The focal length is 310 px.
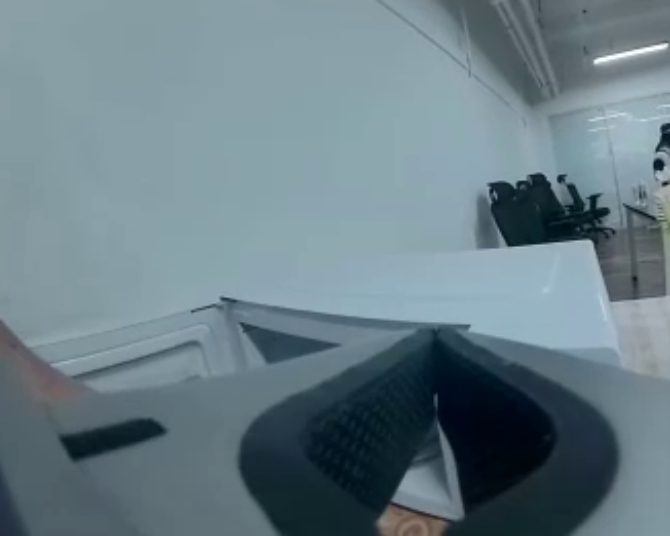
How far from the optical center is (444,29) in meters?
1.734

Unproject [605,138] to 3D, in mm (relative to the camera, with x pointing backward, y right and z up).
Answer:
(-3303, 4151, 1861)

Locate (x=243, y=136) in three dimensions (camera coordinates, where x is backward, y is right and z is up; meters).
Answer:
(-0.815, -0.263, 0.339)

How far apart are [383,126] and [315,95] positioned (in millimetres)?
389

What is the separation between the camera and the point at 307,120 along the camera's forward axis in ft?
3.155

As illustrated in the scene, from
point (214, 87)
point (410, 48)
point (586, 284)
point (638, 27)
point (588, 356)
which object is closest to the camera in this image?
point (588, 356)

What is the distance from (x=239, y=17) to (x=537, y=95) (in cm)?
531.5

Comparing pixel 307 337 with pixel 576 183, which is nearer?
pixel 307 337

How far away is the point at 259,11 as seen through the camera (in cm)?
78.7

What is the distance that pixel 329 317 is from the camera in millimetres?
308

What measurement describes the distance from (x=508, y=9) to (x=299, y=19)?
2237 millimetres

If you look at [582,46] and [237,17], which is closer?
[237,17]

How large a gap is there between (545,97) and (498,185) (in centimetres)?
365.1

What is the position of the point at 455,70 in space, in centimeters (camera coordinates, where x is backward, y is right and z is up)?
(-183.2, 81.8, 143.2)

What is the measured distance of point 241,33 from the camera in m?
0.761

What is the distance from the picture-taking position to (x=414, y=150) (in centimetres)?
142.3

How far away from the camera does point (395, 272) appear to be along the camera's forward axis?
430 millimetres

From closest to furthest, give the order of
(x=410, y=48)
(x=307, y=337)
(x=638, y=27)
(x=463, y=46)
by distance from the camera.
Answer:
(x=307, y=337) < (x=410, y=48) < (x=463, y=46) < (x=638, y=27)

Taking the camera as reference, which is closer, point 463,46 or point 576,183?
point 463,46

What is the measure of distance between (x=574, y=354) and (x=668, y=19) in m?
6.034

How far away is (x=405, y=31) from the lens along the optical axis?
1360 mm

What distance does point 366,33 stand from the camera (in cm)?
113.8

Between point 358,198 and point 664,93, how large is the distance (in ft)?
17.326
